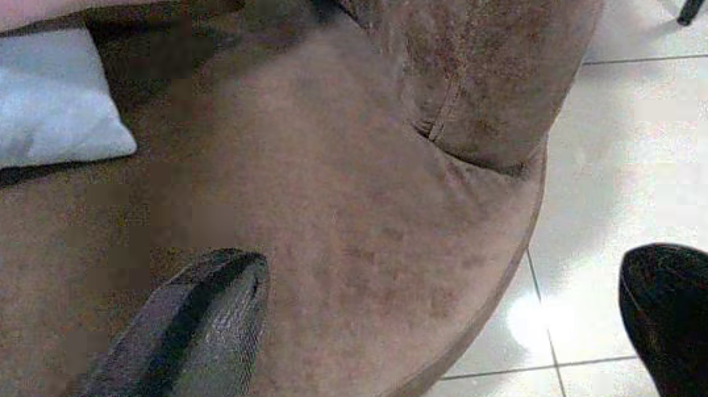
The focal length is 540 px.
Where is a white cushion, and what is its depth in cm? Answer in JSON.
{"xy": [50, 111], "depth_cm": 36.9}
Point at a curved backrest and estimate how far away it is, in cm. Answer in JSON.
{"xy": [479, 1], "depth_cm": 33.4}
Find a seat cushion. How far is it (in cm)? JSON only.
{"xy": [280, 150], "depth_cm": 43.3}
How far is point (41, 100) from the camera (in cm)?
36.5
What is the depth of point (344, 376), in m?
0.369
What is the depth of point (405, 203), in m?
0.428
